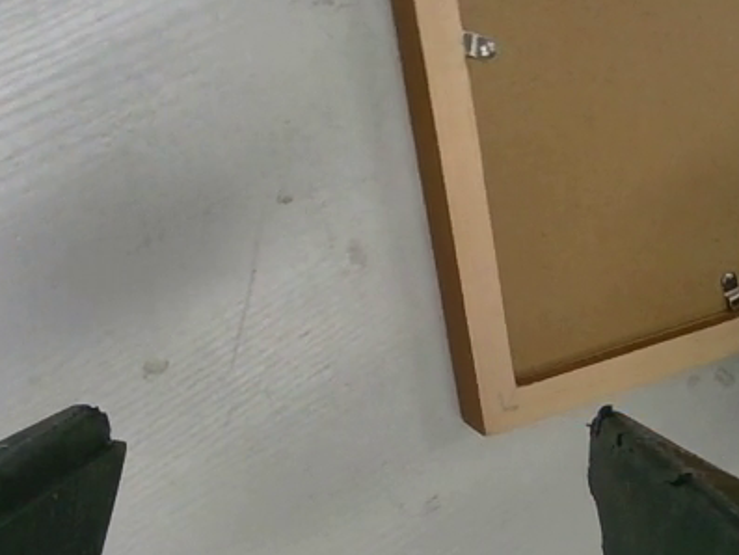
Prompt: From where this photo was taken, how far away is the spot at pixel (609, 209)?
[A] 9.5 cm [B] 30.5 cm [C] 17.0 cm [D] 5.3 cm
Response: [B] 30.5 cm

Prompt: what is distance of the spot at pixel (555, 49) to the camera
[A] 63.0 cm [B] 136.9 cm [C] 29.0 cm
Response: [C] 29.0 cm

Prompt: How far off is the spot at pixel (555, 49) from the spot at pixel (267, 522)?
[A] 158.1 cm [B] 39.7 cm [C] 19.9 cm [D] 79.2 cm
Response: [C] 19.9 cm

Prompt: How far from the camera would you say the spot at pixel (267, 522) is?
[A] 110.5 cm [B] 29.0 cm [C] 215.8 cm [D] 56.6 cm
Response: [B] 29.0 cm

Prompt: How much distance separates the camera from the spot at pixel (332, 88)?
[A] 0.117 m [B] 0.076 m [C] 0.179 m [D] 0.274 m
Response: [D] 0.274 m

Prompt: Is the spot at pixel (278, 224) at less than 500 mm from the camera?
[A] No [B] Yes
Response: [B] Yes

